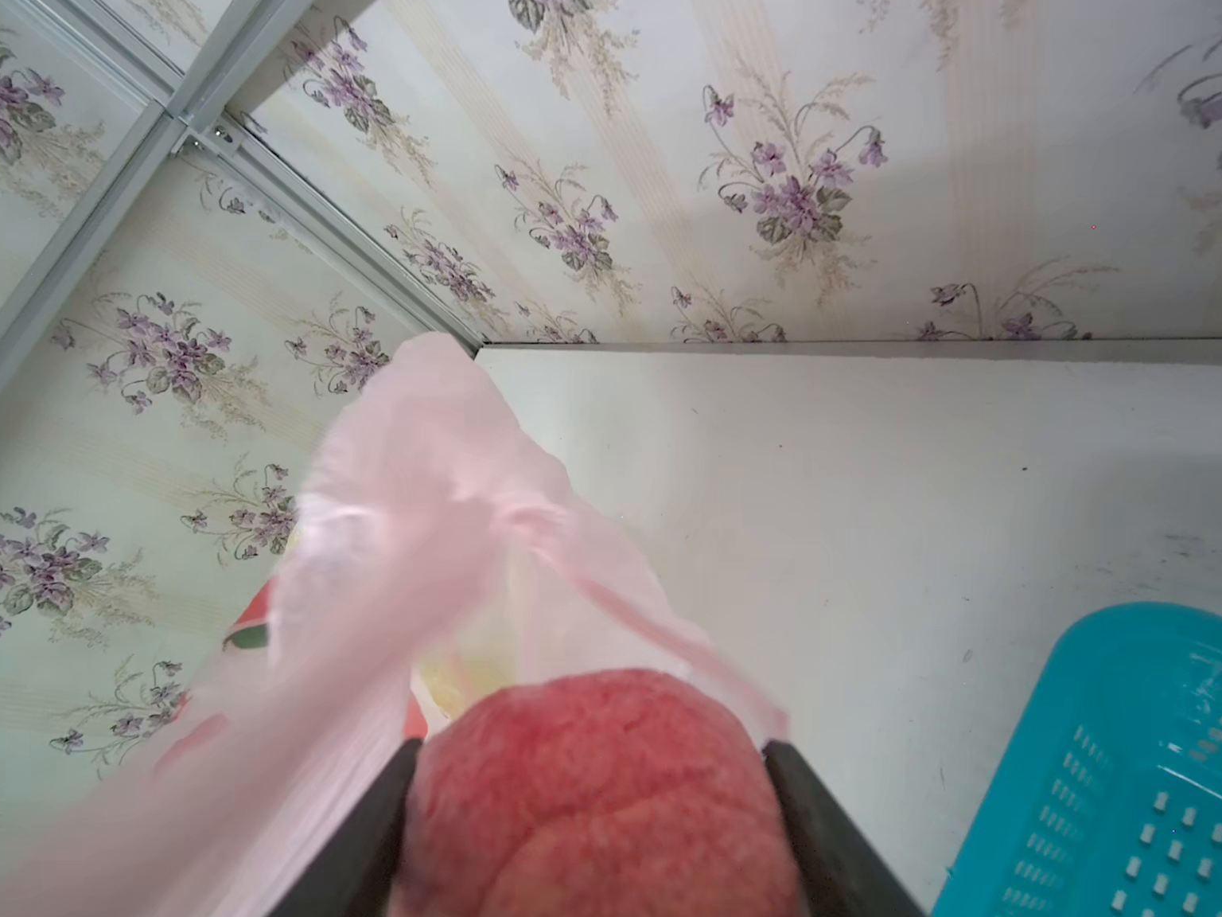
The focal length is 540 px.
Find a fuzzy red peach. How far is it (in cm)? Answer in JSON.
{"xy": [596, 829], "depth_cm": 7.2}
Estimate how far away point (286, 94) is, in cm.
48.9
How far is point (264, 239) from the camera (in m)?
0.608
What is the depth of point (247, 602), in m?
0.654
